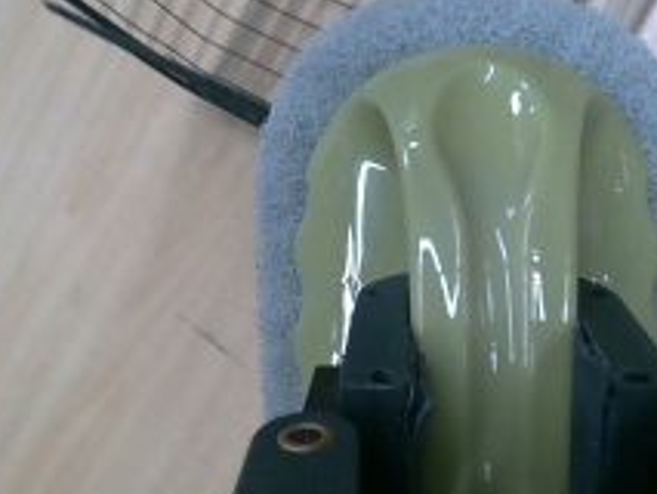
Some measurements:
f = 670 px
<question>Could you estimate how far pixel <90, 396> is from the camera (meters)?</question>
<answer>approx. 0.309 meters</answer>
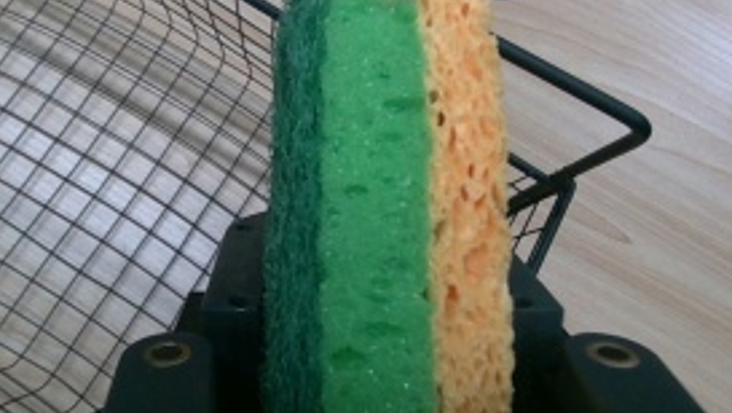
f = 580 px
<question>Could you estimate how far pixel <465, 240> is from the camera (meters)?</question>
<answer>approx. 0.065 meters</answer>
